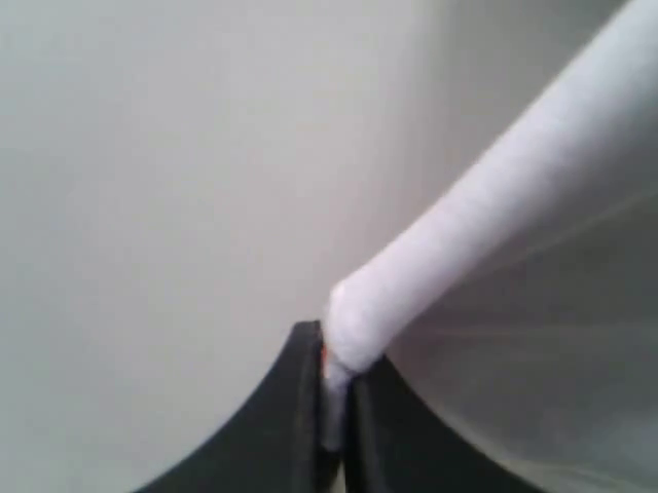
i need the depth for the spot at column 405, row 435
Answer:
72 mm
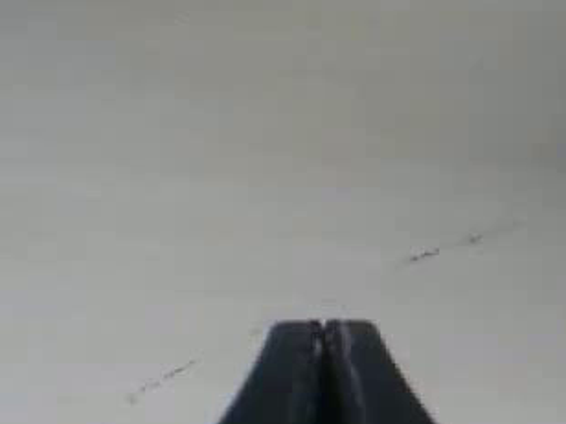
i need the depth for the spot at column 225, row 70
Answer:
497 mm
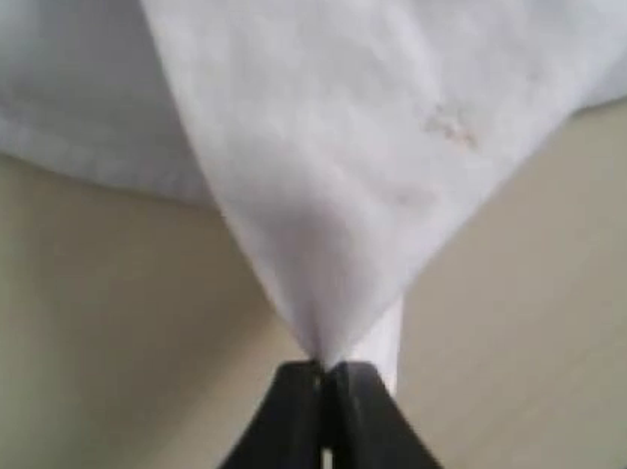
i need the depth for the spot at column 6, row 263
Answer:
154 mm
